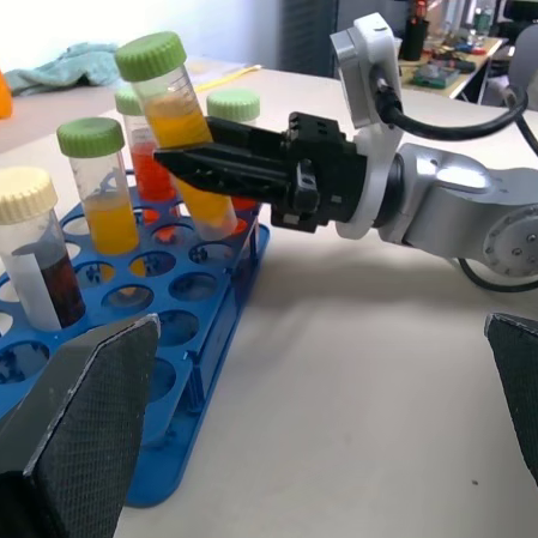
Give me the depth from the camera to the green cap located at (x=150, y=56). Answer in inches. 8.1 in
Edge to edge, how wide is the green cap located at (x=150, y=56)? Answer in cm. 3.0 cm
